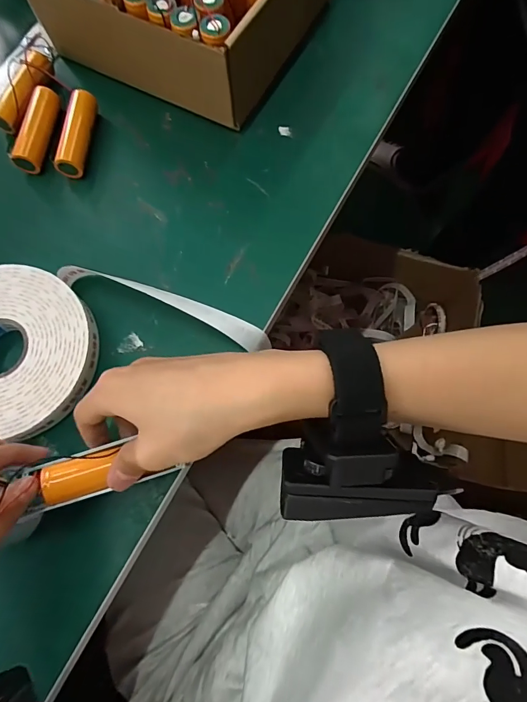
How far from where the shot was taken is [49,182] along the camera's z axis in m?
0.332

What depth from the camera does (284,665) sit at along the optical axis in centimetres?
28.4

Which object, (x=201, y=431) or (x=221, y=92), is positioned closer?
(x=201, y=431)

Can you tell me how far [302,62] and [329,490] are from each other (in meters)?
0.377

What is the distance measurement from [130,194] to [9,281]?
117 mm

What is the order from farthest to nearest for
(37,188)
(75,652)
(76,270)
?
(37,188), (76,270), (75,652)

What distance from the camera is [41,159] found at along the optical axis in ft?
1.066

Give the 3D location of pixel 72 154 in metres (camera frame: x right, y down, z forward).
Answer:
(-0.152, -0.156, 0.316)

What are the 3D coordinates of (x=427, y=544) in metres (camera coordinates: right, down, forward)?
(0.092, 0.109, 0.222)

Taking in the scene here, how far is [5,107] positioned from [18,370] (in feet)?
0.729

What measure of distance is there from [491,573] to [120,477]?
0.622ft

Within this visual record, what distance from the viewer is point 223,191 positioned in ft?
1.072

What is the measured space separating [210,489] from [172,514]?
0.199ft

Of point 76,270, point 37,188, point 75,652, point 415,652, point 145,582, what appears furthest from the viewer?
point 145,582

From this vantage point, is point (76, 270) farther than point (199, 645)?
No

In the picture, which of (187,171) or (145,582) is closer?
(187,171)

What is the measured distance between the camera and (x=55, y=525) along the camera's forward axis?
0.264m

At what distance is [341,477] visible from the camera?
0.173 m

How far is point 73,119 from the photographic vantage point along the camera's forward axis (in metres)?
0.323

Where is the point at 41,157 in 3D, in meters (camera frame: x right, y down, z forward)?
(-0.182, -0.158, 0.325)

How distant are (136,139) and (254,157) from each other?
0.345 feet

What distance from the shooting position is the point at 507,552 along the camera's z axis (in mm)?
175

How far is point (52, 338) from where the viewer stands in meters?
0.274
